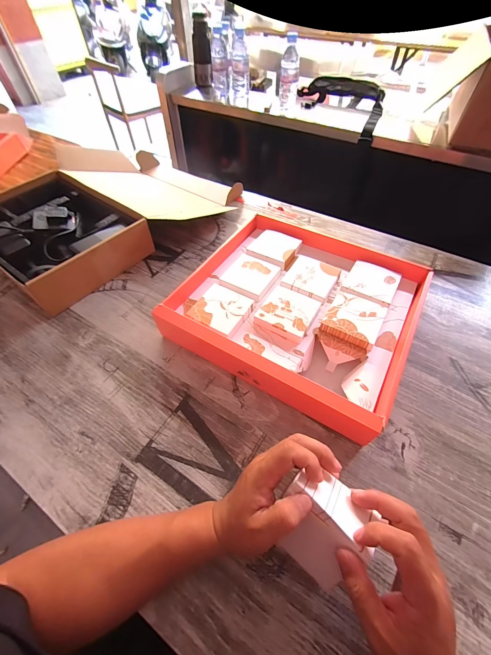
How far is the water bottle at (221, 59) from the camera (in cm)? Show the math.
Edges: (220, 24), (220, 101)
Real span ~ 27.3 cm
Apparent span = 101 - 24 = 77 px
Focal length ~ 280 px
Depth = focal length * real span / apparent span = 280 * 27.3 / 77 = 99.3 cm
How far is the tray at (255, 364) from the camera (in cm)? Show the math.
Edges: (155, 306), (382, 430)
Real span ~ 46.4 cm
Apparent span = sqrt((382 - 155)**2 + (430 - 306)**2) = 259 px
Depth = focal length * real span / apparent span = 280 * 46.4 / 259 = 50.2 cm
